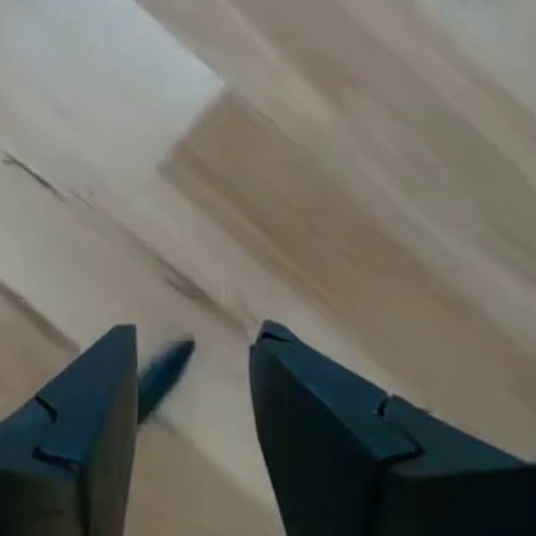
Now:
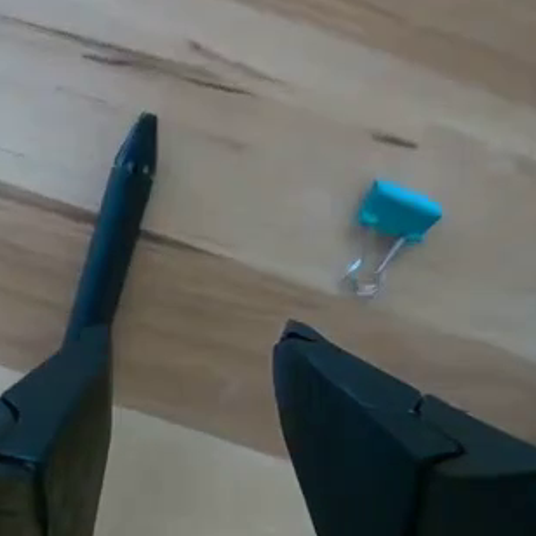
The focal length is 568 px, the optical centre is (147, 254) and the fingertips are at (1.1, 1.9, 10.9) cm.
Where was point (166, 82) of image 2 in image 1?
[210, 317]
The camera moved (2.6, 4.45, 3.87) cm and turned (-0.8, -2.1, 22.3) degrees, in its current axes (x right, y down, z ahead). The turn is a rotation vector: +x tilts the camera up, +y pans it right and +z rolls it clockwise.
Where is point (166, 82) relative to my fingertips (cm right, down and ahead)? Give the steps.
In image 1: (210, 317)
Lens distortion: small
Corrected for the turn = (210, 317) rotated by (0.8, 2.1, -22.3) degrees = (248, 277)
Disparity in y = 277 - 82 = 195 px
Pixels from centre = 277 - 254 = 23 px
Depth = (focal length * move down - pixels from centre * move ahead) / disparity = (568 * 4.45 - 23 * 3.87) / 195 = (2527.6 - 89.01) / 195 = 2438.59 / 195 = 12.5 cm
Right of the camera = (x - centre x) * depth / focal length = (166 - 147) * 12.5 / 568 = 0.4 cm
Down from the camera = (y - centre y) * depth / focal length = (82 - 254) * 12.5 / 568 = -3.8 cm
From the fingertips = (right, down, depth) - fingertips = (0.4, -3.8, 12.5) - (1.1, 1.9, 10.9) = (-0.7, -5.7, 1.6) cm
Between the fingers? no
